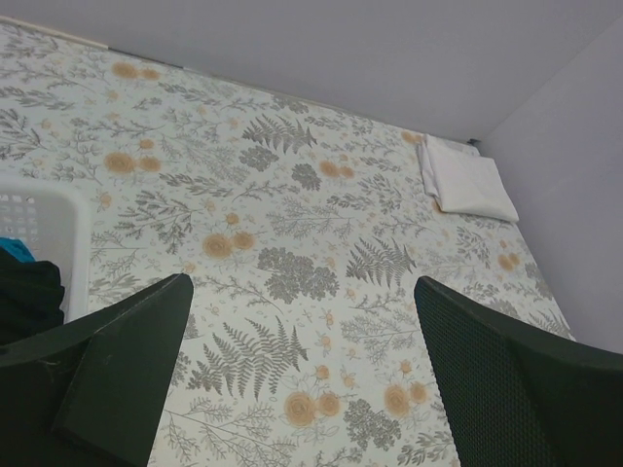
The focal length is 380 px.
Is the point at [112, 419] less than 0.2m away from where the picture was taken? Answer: yes
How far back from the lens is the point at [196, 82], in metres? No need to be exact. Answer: It's roughly 0.69m from the lens.
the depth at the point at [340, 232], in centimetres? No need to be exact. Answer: 64cm from the camera.
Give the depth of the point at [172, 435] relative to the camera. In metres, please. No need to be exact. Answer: That's 0.39m.
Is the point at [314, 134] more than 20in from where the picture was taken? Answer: yes
